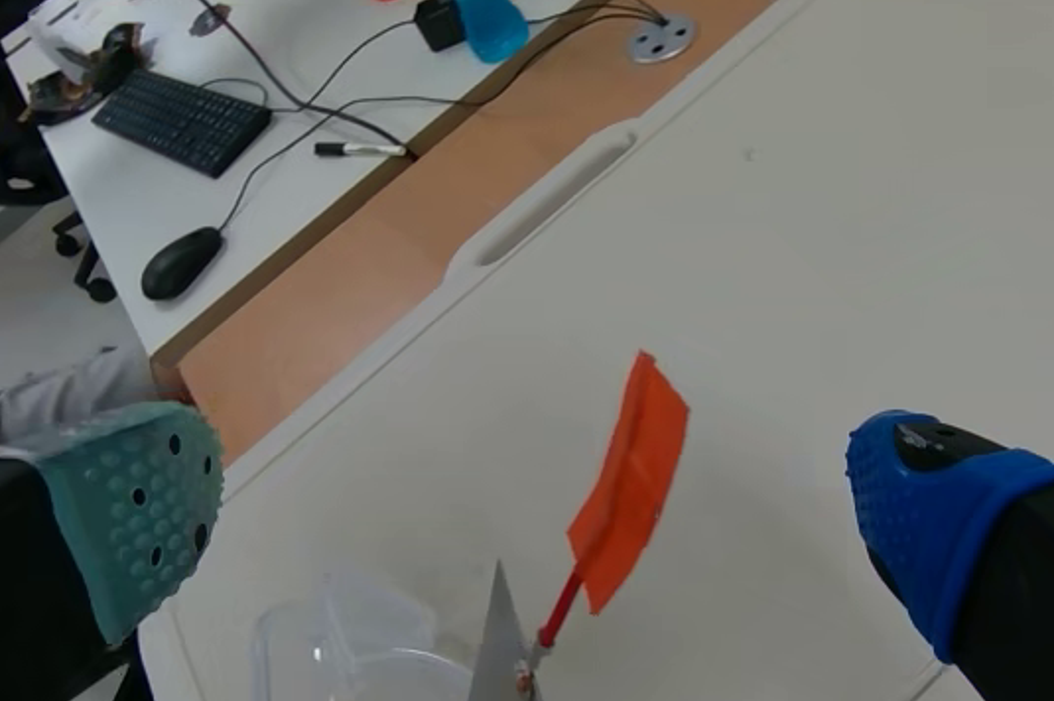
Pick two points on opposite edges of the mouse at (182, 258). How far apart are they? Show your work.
Physical span ≈ 10.3 cm
Endpoints: (148, 298), (210, 226)
Span in pixels = √((210 − 148)² + (298 − 226)²) = 95 px
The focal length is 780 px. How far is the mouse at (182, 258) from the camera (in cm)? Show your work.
Distance = focal length × physical span / span in pixels = 780 × 10.3 / 95 = 84.6 cm
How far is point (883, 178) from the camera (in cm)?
31.7
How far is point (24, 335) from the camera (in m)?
2.335
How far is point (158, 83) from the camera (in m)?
1.114
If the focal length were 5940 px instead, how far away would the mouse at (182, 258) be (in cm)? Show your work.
Distance = focal length × physical span / span in pixels = 5940 × 10.3 / 95 = 644.0 cm
